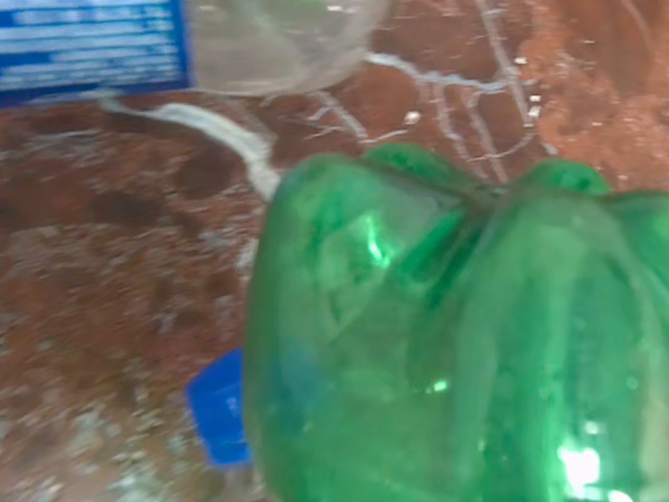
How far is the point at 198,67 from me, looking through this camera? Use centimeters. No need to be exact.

approx. 14 cm

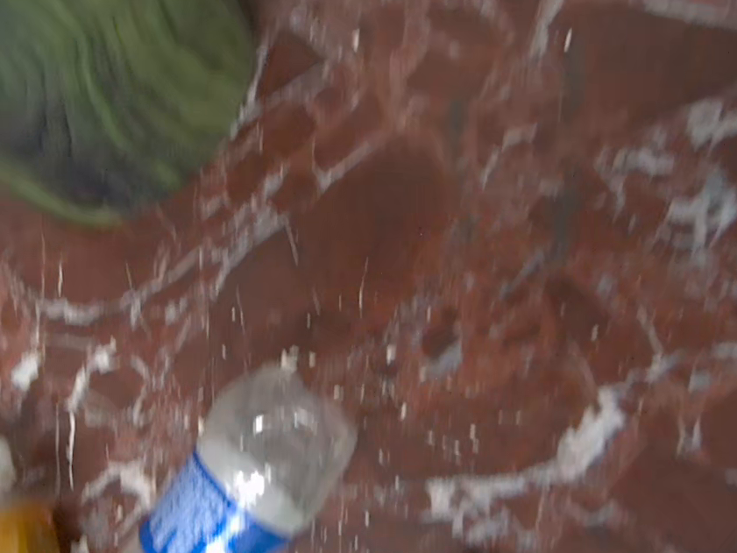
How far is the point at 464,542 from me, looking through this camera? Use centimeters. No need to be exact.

approx. 25 cm

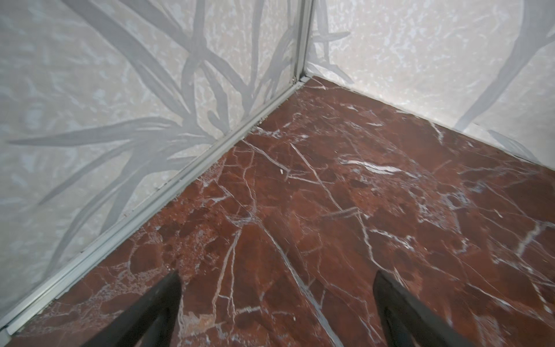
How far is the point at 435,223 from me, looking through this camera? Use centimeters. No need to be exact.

approx. 27 cm

